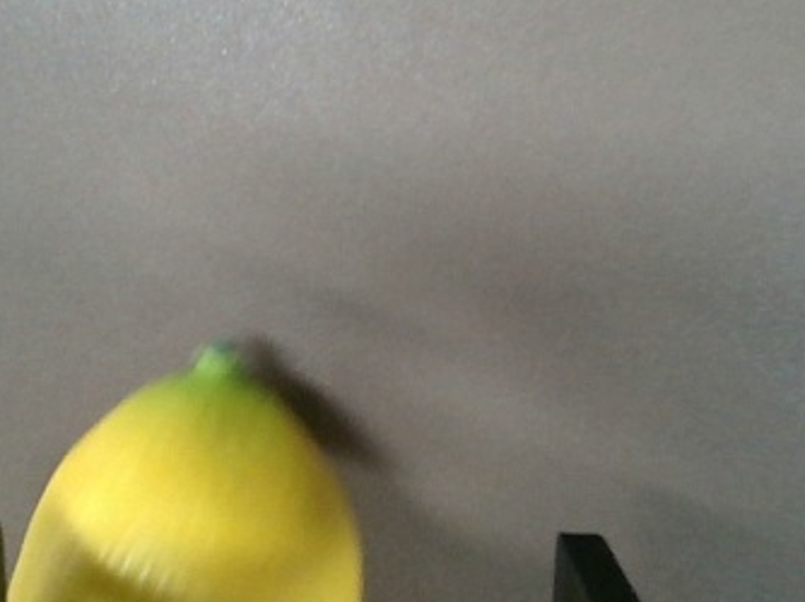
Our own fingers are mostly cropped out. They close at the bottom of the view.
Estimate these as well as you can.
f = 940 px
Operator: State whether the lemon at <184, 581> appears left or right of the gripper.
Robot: Left, that's it.
